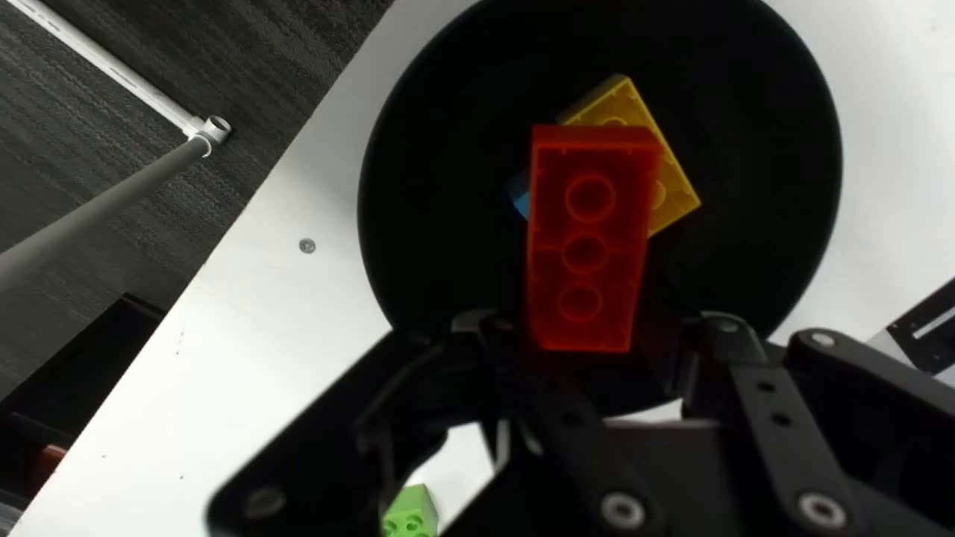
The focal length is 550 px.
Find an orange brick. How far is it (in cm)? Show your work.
Location: (589, 272)
Endpoints: (527, 235), (647, 241)
Span in the image = √((647 - 527)² + (241 - 235)²) = 120 px
Actual span ≈ 3.3 cm
Depth = focal length · actual span / span in the image = 550 · 3.3 / 120 = 15.1 cm
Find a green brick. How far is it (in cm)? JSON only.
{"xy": [410, 514], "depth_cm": 33.1}
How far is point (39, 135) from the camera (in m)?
1.081
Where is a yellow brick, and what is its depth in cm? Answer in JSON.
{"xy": [671, 210], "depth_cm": 22.8}
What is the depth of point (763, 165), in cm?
22.3
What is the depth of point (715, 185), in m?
0.237
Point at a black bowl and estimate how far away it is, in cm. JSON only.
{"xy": [425, 253], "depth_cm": 25.3}
